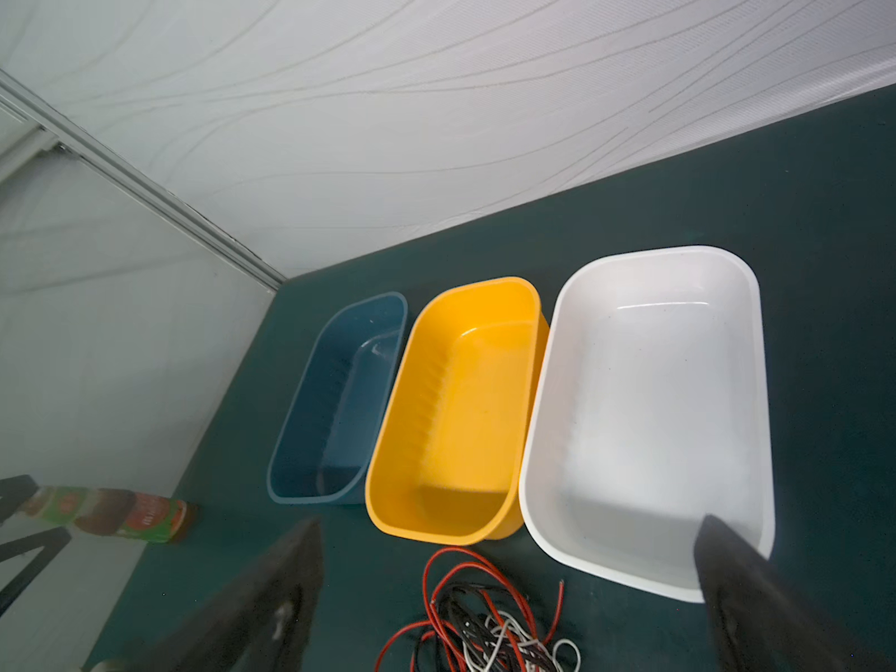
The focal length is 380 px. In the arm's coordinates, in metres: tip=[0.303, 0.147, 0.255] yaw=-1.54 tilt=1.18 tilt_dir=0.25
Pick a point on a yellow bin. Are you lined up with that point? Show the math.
Yellow bin: pixel (444, 472)
Spot straight below the gripper: (662, 610)
Gap right in the image ≈ -0.194 m
Gap up in the image ≈ 0.117 m
Image right, in the arm's axes = (cos(yaw), sin(yaw)) = (cos(-1.54), sin(-1.54)) = (0.031, -1.000)
Image up, in the arm's axes = (-sin(yaw), cos(yaw)) = (1.000, 0.031)
Move = gap right · image right + gap up · image up = -0.194 · (0.031, -1.000) + 0.117 · (1.000, 0.031) = (0.111, 0.198) m
New position = tip + move = (0.303, 0.147) + (0.111, 0.198) = (0.414, 0.345) m
Length of the move = √(0.111² + 0.198²) = 0.227 m
Lined up (within 0.02 m)? 0.227 ≥ 0.02, so no
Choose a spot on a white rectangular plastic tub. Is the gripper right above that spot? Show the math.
White rectangular plastic tub: pixel (649, 437)
Spot straight below the gripper: (662, 610)
Gap right in the image ≈ 0.019 m, after correcting for the viewing angle (in raw pixels, the point is left of the landing spot)
Gap up in the image ≈ 0.114 m
Image right, in the arm's axes = (cos(yaw), sin(yaw)) = (cos(-1.54), sin(-1.54)) = (0.031, -1.000)
Image up, in the arm's axes = (-sin(yaw), cos(yaw)) = (1.000, 0.031)
Move = gap right · image right + gap up · image up = 0.019 · (0.031, -1.000) + 0.114 · (1.000, 0.031) = (0.115, -0.015) m
New position = tip + move = (0.303, 0.147) + (0.115, -0.015) = (0.418, 0.132) m
Length of the move = √(0.115² + (-0.015)²) = 0.116 m
Lined up (within 0.02 m)? 0.116 ≥ 0.02, so no
